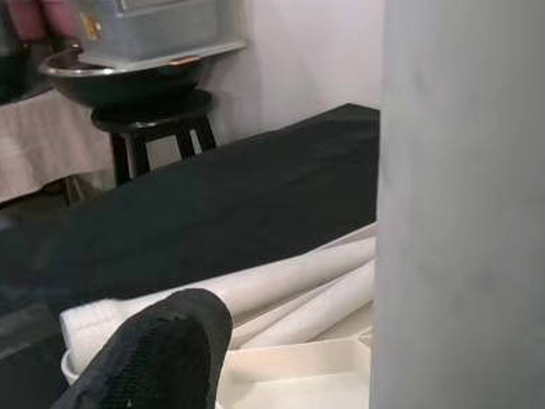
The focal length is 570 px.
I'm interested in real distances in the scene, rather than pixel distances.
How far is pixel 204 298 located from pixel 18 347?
442 millimetres

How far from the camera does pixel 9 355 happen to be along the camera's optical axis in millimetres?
475

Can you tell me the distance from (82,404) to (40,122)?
4.159 ft

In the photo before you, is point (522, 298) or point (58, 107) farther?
point (58, 107)

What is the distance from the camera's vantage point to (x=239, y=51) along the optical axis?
3.886 feet

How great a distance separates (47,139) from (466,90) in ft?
4.26

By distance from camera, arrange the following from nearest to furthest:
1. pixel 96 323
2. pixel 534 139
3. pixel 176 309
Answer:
pixel 534 139 < pixel 176 309 < pixel 96 323

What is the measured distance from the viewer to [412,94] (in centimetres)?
5.8

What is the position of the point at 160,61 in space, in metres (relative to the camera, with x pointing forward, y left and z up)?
(1.043, 0.194, 0.253)

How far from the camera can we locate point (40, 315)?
522 millimetres

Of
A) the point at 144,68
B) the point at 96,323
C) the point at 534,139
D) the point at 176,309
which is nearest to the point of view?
the point at 534,139

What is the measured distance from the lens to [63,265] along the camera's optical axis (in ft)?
2.00

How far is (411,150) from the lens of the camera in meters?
0.06

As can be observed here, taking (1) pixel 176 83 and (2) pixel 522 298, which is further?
(1) pixel 176 83

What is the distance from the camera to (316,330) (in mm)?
418

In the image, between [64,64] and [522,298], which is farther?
[64,64]

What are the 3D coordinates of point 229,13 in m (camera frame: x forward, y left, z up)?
(1.119, 0.078, 0.369)

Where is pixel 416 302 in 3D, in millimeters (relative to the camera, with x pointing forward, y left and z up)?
(59, -16, -11)

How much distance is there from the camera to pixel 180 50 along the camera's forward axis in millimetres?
1079

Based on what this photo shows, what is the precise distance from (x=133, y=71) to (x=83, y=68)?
0.11m

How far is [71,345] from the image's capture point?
15.14 inches

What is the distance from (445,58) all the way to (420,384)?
0.04 meters

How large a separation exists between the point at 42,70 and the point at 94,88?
0.380 feet
